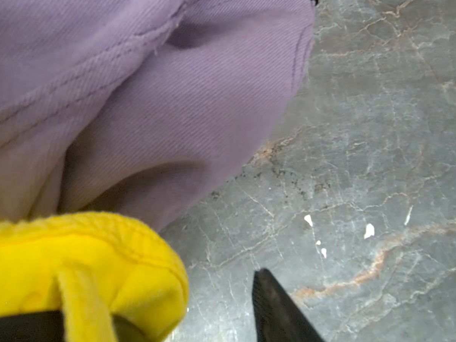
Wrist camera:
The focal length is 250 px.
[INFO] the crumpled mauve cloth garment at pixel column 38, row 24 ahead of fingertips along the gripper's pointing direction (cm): 3
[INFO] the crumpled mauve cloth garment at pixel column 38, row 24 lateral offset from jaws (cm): left by 6
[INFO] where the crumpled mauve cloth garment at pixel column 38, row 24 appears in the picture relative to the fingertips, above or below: above
